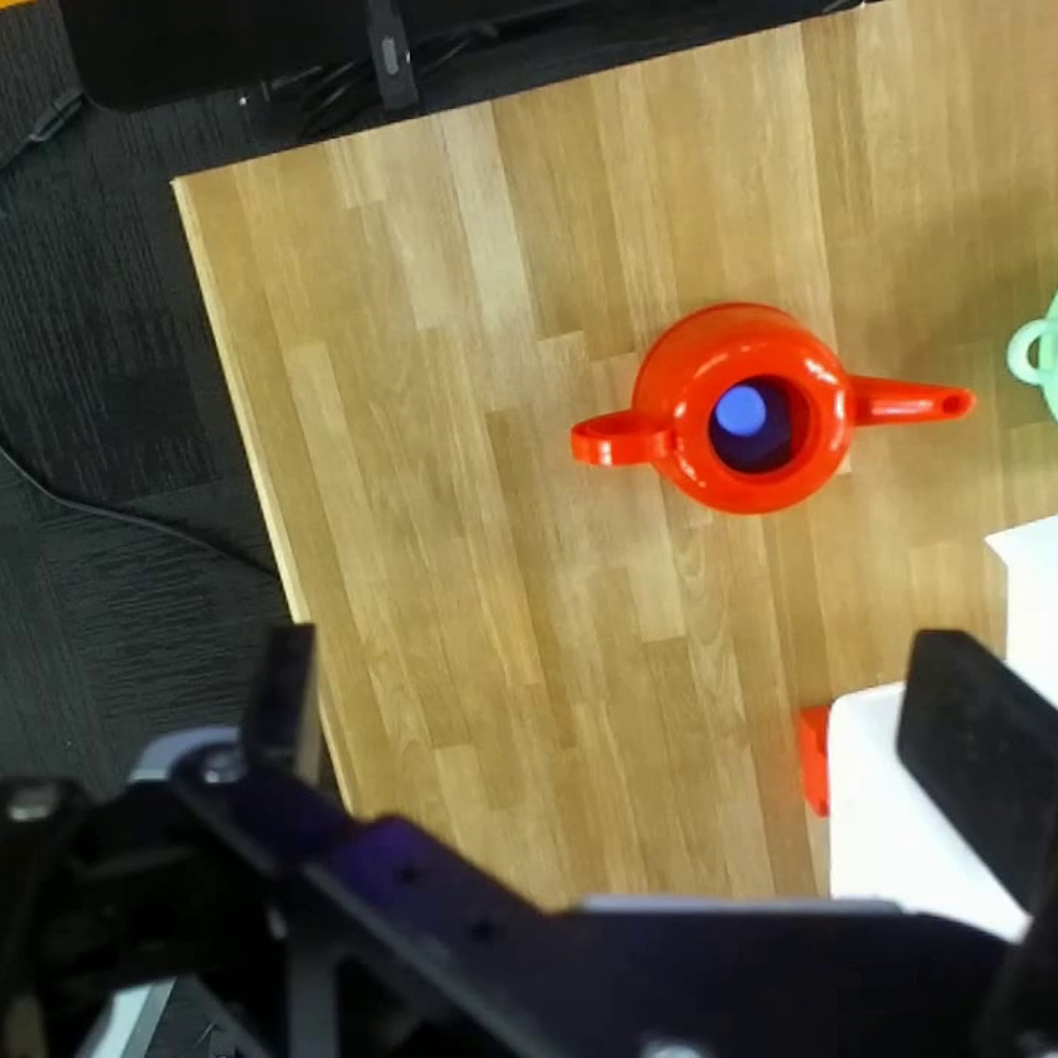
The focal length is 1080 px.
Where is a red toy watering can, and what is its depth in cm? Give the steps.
Position in the image: (750, 406)
Opposite edges: (739, 512), (804, 327)
Size in the image = √((804 − 739)² + (512 − 327)²) = 196 px
True size ≈ 9.8 cm
Distance from the camera = focal length × true size ÷ size in the image = 1080 × 9.8 ÷ 196 = 54.0 cm
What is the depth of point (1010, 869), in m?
0.133
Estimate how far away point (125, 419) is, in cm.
142.7
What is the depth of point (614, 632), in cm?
67.6
